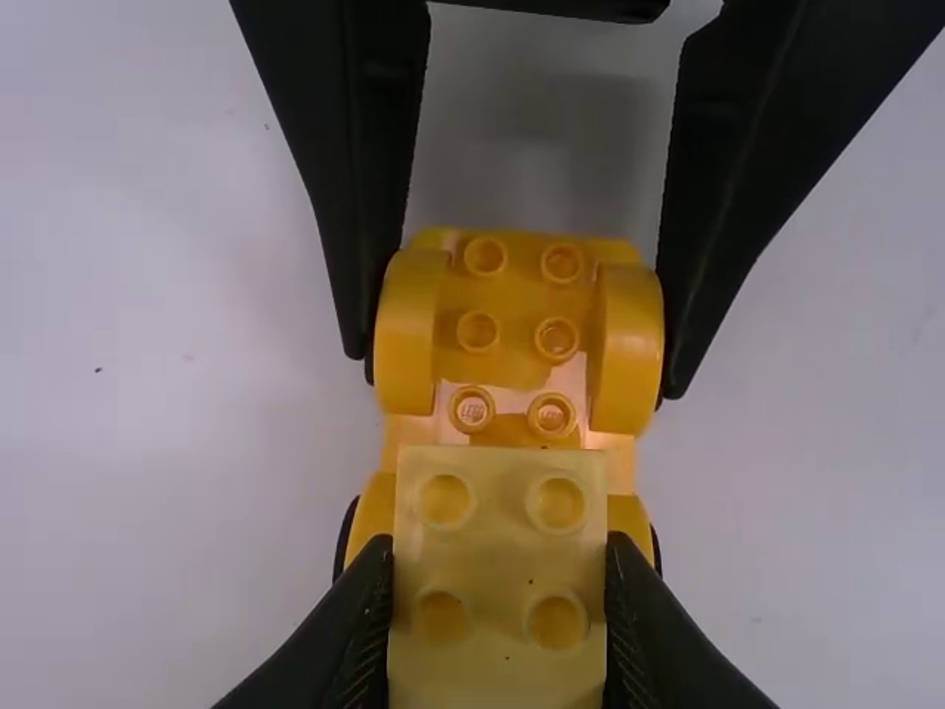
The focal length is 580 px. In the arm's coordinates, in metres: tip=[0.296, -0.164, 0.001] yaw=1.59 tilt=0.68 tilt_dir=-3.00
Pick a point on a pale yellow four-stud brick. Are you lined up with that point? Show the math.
Pale yellow four-stud brick: pixel (502, 502)
Going straight down, the gripper lands at: (488, 569)
Gap right in the image ≈ 0.003 m
Gap up in the image ≈ 0.011 m
Image right, in the arm's axes = (cos(yaw), sin(yaw)) = (cos(1.59), sin(1.59)) = (-0.019, 1.000)
Image up, in the arm's axes = (-sin(yaw), cos(yaw)) = (-1.000, -0.019)
Move = gap right × image right + gap up × image up = 0.003 × (-0.019, 1.000) + 0.011 × (-1.000, -0.019) = (-0.011, 0.003) m
Target = tip + move = (0.296, -0.164) + (-0.011, 0.003) = (0.285, -0.161) m
Length of the move = √((-0.011)² + 0.003²) = 0.011 m
Lined up (within 0.02 m)? 0.011 < 0.02, so yes
